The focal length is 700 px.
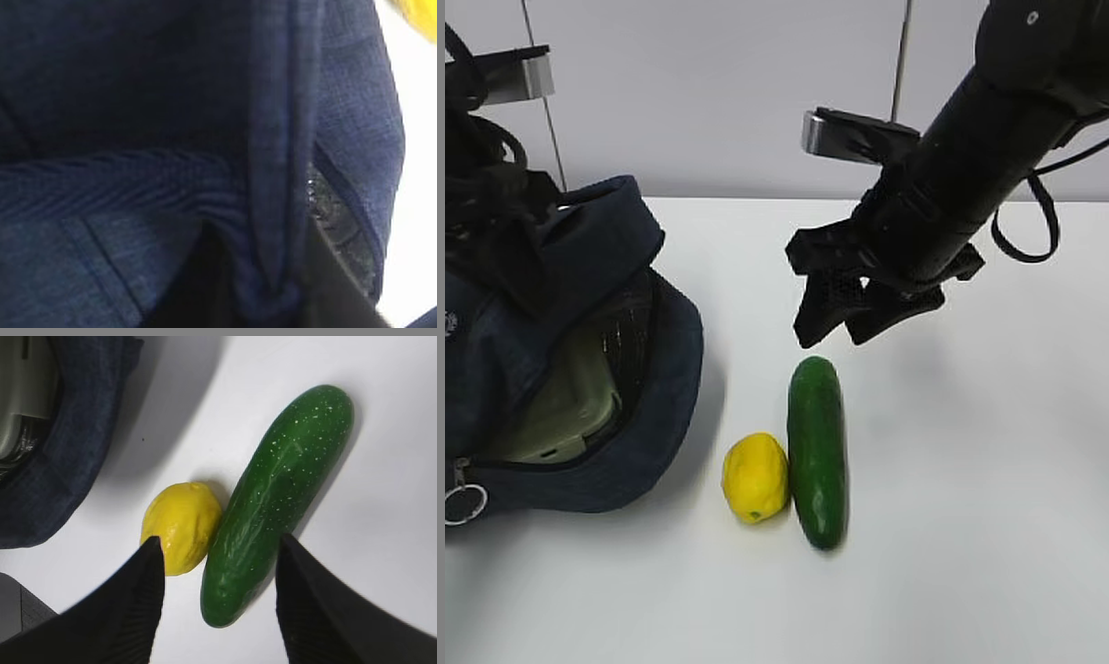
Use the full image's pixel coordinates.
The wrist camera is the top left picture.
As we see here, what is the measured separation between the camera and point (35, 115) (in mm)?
166

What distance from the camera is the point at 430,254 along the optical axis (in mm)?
347

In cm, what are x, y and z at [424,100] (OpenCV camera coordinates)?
(9.6, -2.9, 32.5)

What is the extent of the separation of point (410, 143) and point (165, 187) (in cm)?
19.7

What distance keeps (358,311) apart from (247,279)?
0.016 m

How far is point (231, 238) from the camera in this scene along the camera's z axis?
111mm

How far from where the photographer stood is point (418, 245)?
1.129 feet

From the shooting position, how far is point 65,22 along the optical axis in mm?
159

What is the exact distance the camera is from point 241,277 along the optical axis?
100 mm

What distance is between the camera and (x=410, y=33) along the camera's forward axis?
0.315 m

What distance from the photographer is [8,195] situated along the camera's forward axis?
6.38 inches

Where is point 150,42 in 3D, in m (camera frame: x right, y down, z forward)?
(-0.016, -0.028, 0.163)

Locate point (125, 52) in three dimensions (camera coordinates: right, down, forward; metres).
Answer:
(-0.022, -0.026, 0.163)

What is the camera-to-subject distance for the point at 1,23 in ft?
0.518

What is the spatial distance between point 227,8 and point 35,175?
0.058 m
